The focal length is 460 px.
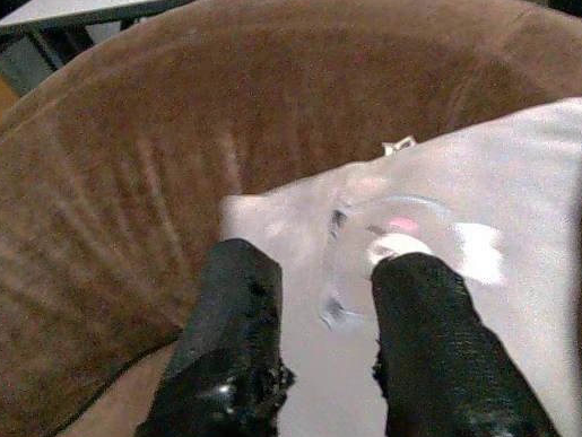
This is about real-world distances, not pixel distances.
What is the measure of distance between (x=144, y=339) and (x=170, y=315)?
0.057 m

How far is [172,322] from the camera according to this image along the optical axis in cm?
61.2

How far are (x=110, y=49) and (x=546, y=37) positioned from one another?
1.446 ft

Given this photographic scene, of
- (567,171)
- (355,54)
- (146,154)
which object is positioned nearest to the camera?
(567,171)

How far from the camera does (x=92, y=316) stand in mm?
572

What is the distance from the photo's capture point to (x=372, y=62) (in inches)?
15.35

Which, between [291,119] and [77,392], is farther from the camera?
[77,392]

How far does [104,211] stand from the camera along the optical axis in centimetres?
53.1

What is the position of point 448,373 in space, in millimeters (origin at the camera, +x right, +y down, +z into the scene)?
(21, 21, 62)

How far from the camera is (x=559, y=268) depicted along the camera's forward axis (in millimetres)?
271

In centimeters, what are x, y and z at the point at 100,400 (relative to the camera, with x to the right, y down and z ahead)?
(-25.8, 24.5, 60.8)

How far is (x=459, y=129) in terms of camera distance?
0.351 metres

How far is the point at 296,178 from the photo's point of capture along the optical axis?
44.6cm

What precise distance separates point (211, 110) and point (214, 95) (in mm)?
15

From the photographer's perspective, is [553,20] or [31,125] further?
[31,125]

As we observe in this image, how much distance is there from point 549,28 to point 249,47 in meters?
0.257

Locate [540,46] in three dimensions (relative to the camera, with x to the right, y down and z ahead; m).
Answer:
(0.181, -0.125, 0.334)

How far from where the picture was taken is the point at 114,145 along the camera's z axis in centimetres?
50.8

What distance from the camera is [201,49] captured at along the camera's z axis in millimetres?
469

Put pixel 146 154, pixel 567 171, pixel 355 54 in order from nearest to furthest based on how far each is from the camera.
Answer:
1. pixel 567 171
2. pixel 355 54
3. pixel 146 154

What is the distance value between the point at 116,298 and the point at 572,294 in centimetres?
49.5

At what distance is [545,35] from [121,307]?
0.534 metres

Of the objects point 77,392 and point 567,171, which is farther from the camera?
point 77,392
